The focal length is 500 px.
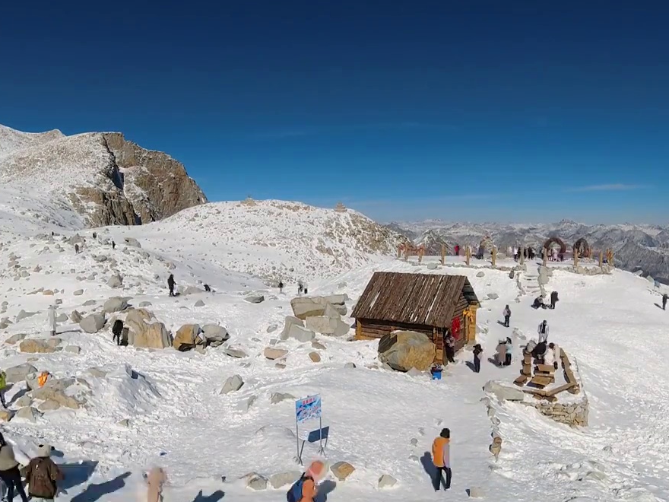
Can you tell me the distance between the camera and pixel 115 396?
1851 cm

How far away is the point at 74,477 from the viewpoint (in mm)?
12661

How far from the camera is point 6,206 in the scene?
64183mm

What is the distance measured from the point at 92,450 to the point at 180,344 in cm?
1079

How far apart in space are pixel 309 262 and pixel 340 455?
169ft

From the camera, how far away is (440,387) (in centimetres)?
2369

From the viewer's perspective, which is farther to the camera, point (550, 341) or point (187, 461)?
point (550, 341)

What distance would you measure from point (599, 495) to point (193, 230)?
62314 mm

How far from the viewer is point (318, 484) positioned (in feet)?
43.7

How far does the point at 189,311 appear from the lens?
29.6 m

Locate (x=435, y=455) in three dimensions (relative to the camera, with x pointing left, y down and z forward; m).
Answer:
(-2.80, 5.69, 13.98)

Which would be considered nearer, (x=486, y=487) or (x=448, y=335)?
(x=486, y=487)

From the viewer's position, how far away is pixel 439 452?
45.5 feet

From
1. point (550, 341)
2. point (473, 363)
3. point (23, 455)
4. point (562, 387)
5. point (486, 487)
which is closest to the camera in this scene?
point (23, 455)

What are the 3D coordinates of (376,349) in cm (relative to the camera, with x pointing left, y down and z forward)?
(-227, 538, 2743)

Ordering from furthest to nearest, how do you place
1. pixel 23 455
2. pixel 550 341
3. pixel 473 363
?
pixel 550 341 > pixel 473 363 > pixel 23 455

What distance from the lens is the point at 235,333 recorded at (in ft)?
92.4

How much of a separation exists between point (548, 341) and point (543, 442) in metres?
14.5

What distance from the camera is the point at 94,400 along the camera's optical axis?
18010mm

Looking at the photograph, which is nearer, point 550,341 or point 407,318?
point 407,318

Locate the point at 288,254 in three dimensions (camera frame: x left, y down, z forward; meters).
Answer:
(6.20, 0.50, 66.83)

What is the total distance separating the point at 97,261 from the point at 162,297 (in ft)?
28.9

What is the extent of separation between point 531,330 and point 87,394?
27.4 meters
